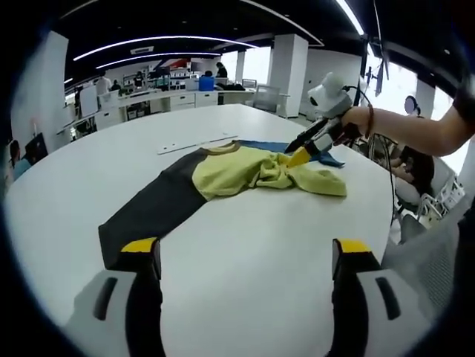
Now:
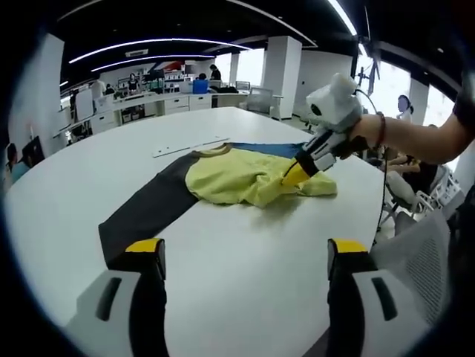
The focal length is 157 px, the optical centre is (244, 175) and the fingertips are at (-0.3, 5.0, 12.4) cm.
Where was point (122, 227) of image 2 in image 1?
[124, 228]
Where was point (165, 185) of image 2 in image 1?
[170, 183]
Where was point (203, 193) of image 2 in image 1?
[210, 191]
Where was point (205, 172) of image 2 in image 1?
[213, 169]
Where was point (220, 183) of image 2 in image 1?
[228, 180]
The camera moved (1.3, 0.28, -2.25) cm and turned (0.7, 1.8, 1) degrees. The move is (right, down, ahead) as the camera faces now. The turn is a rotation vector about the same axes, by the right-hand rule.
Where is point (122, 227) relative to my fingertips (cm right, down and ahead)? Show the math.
Match in image 1: (124, 228)
Lens distortion: too large to triangulate
Depth ≈ 20.9 cm
Right of the camera ≈ -22.3 cm
Down from the camera ≈ 9.5 cm
Offset = (right, down, depth) - fingertips = (-22.3, 9.5, 20.9) - (-0.3, 5.0, 12.4) = (-22.0, 4.5, 8.5) cm
Between the fingers? no
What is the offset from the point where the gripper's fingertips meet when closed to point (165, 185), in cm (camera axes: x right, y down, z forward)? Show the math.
Match in image 1: (170, 183)
Lens distortion: small
With the camera's turn undone = (170, 183) rotated by (-0.7, -1.8, -1) degrees = (164, 186)
Shift in x = 164 - 165 = -1 px, too small to triangulate
Depth ≈ 32.2 cm
Right of the camera ≈ -17.9 cm
Down from the camera ≈ 2.3 cm
Offset = (right, down, depth) - fingertips = (-17.9, 2.3, 32.2) - (-0.3, 5.0, 12.4) = (-17.6, -2.7, 19.8) cm
Between the fingers? no
